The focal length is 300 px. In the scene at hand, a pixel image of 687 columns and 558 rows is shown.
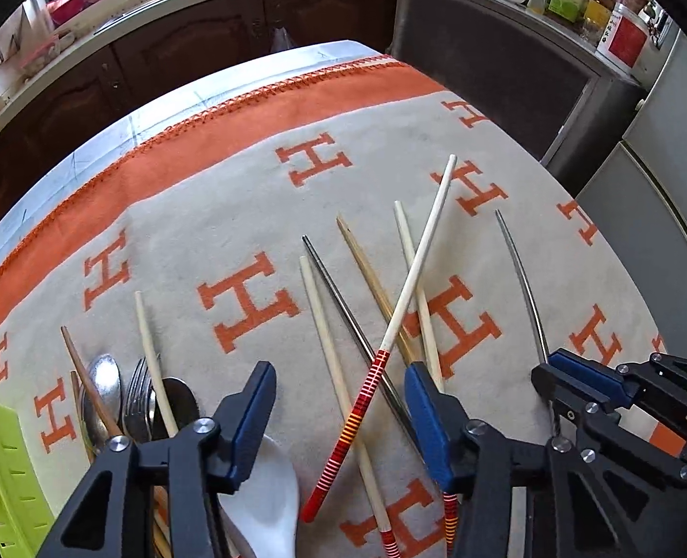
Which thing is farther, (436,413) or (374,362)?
(374,362)

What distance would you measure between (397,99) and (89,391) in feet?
1.085

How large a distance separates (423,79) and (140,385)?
0.374 metres

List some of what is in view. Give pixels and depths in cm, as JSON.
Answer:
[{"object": "red-banded chopstick", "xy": [407, 293], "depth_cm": 15.2}]

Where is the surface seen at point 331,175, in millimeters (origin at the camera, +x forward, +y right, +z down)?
(197, -8, -71)

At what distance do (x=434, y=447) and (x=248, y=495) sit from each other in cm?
9.6

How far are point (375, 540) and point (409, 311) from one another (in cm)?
12.2

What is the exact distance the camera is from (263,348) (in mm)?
145

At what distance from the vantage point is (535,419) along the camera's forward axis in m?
0.129

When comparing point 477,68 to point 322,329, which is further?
point 477,68

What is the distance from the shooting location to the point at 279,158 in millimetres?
205

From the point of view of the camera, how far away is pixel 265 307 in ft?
0.508

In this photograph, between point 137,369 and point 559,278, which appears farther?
point 559,278

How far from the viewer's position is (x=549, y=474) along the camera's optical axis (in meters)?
0.052

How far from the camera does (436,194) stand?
19.4cm

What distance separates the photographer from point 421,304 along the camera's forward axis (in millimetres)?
153

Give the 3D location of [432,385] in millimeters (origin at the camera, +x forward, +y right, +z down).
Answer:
(97, 32, 37)

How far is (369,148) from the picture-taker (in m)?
0.212
